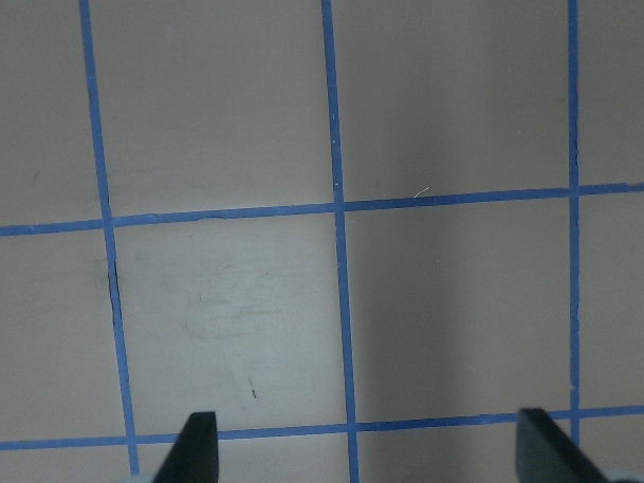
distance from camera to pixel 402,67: 488 mm
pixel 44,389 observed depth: 530 mm
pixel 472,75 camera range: 488 mm
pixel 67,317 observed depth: 521 mm
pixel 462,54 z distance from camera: 486 mm
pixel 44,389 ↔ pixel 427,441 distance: 418 mm
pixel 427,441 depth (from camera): 528 mm
